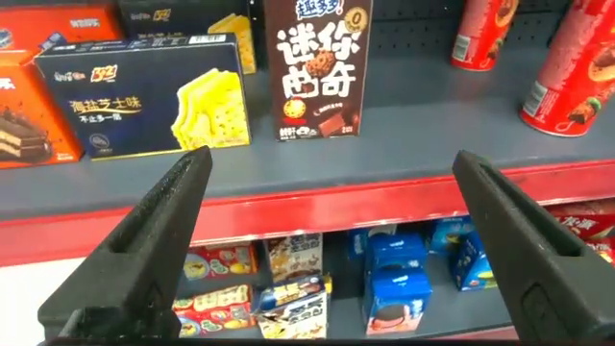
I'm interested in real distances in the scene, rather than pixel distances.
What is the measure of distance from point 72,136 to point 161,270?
292mm

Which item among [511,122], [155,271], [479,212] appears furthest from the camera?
[511,122]

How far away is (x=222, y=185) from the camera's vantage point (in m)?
0.28

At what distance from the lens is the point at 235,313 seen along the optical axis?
55.0cm

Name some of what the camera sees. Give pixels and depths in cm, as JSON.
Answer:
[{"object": "brown box", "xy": [317, 66], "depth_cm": 28.8}]

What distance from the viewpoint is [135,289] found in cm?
6.8

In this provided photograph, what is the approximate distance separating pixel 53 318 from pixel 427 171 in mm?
292

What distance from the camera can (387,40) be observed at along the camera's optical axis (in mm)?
508

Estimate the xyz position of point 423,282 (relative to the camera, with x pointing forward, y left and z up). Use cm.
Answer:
(51.7, -18.8, -17.6)

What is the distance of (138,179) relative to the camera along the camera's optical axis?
0.29 m

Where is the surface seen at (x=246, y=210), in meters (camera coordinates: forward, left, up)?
(0.279, 0.054, -0.031)

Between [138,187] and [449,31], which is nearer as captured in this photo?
[138,187]

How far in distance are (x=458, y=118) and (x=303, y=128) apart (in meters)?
0.19

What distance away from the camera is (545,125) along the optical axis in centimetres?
34.7

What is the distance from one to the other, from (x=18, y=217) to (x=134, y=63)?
0.16 meters

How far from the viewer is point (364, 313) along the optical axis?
0.57 m

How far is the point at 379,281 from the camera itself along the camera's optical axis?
52.0 centimetres

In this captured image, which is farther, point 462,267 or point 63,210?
point 462,267
